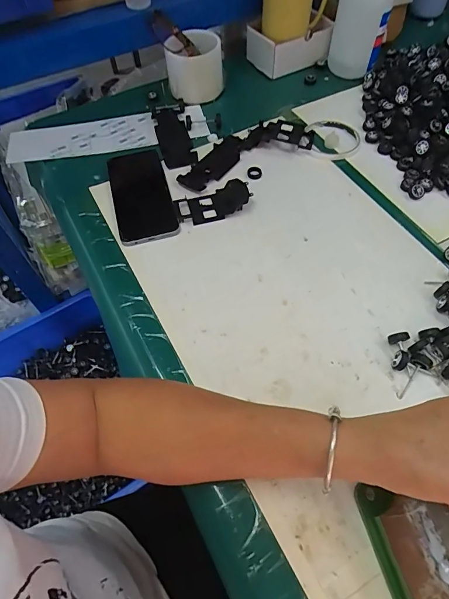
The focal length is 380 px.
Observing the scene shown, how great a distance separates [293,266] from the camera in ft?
1.488

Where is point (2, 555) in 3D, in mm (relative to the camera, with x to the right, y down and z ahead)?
(-119, 137, 206)

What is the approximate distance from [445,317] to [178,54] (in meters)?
0.535

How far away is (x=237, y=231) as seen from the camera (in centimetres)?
48.0

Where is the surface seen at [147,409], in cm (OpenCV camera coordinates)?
(-6.1, 8.7, 30.6)

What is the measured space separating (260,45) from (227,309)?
47.6 cm

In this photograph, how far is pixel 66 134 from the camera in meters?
0.595

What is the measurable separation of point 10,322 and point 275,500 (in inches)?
36.96

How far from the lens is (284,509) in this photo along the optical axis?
0.321m

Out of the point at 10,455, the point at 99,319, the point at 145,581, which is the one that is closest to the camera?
the point at 10,455

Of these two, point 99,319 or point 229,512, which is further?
point 99,319

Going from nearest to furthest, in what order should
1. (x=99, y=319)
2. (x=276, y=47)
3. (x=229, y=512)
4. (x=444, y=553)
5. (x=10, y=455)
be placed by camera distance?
(x=10, y=455) → (x=444, y=553) → (x=229, y=512) → (x=276, y=47) → (x=99, y=319)

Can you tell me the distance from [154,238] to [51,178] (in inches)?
8.17

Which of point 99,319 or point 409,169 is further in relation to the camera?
point 99,319

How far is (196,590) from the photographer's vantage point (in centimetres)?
53.2

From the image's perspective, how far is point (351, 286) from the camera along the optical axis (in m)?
0.435

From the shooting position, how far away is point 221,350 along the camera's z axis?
399mm

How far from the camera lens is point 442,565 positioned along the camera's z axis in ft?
0.894

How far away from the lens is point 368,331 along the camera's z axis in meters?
0.404

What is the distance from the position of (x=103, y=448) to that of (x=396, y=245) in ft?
1.276

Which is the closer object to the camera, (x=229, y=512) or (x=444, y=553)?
(x=444, y=553)

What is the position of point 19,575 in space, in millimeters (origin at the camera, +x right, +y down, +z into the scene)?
(-110, 148, 206)

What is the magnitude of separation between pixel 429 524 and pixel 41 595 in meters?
0.262
